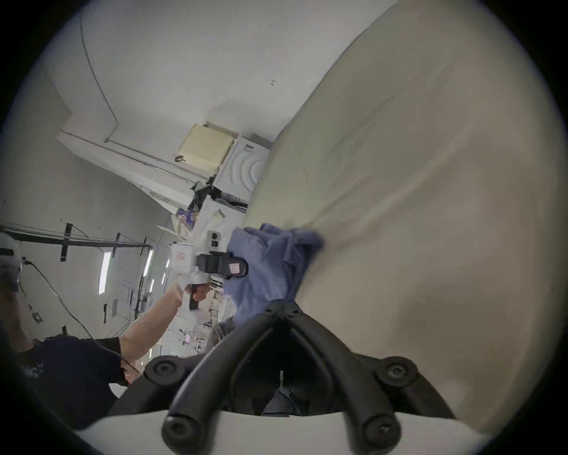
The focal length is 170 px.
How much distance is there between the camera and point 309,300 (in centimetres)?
16.6

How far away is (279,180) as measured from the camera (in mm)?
517

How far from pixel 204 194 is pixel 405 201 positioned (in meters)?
1.41

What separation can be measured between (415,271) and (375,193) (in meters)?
0.07

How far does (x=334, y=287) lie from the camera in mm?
138

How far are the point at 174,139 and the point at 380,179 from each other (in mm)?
2580

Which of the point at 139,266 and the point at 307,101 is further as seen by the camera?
the point at 139,266

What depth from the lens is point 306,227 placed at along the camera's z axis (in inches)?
8.92

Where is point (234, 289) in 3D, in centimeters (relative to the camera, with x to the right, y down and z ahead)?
(-9.4, 11.6, 29.3)

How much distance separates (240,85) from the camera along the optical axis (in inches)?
36.59

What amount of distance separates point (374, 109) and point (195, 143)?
1.64m

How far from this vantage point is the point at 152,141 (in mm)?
1646

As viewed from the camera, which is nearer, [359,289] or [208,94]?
[359,289]

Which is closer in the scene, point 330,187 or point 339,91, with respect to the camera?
point 330,187

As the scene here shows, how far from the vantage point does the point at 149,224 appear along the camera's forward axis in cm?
446.1

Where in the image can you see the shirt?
(270,261)

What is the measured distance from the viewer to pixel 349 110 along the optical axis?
8.55 inches

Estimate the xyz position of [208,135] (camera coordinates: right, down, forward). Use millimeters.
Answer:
(-735, -894, 1364)
